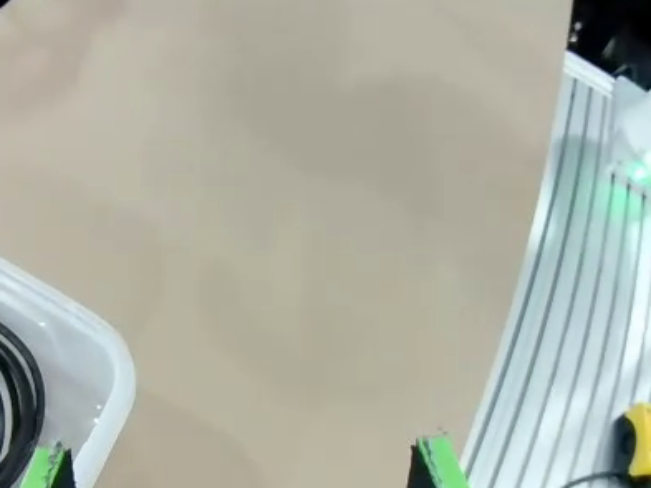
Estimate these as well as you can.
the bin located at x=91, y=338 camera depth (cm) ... 30
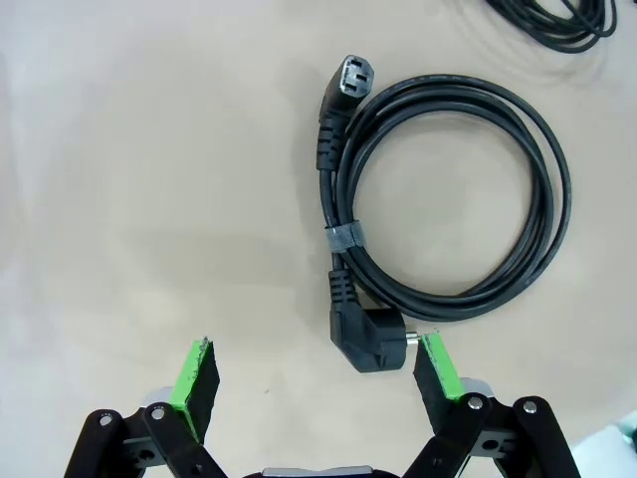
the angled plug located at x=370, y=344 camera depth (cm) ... 19
